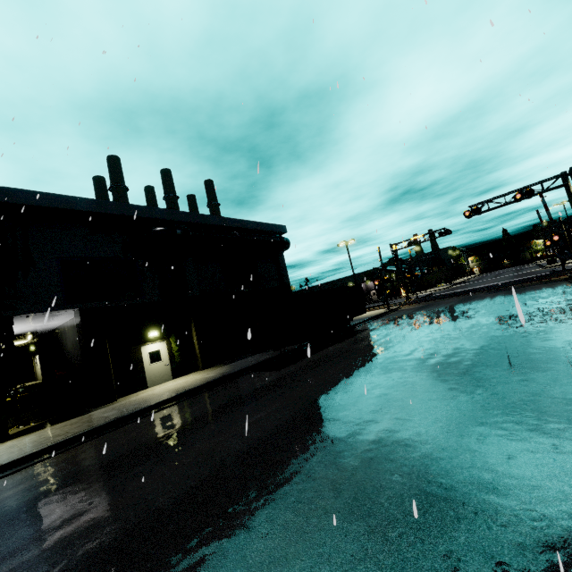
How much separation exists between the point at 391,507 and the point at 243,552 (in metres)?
1.93

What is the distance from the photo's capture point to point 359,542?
3.27m

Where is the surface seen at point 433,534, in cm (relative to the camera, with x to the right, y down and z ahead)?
(163, 275, 317)

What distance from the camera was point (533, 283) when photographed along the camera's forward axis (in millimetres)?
27266

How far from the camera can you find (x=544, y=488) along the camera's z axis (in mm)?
3434

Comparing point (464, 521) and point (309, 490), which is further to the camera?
point (309, 490)

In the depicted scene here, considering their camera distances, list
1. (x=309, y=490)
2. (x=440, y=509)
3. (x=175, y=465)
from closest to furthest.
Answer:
(x=440, y=509) → (x=309, y=490) → (x=175, y=465)

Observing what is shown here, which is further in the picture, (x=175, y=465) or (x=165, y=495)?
(x=175, y=465)

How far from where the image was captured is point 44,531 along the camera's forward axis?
16.2 feet

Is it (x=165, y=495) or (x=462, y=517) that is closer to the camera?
(x=462, y=517)

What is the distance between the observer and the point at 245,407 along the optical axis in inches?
372

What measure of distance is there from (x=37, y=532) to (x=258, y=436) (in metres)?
4.18

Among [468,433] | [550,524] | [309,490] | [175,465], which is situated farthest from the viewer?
[175,465]

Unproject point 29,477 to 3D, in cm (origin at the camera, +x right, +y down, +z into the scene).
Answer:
(-683, 509, 760)

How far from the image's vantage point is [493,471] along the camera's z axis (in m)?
3.91

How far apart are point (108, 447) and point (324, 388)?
682 centimetres

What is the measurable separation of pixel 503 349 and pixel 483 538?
7.96 metres

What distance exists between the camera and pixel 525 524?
3.03m

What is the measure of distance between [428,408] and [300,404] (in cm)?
356

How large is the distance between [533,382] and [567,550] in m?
4.64

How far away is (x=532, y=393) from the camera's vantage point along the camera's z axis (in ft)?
19.2

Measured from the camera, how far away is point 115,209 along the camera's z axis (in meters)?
16.0

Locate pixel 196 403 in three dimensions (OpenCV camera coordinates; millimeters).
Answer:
(-3585, 4690, 11414)
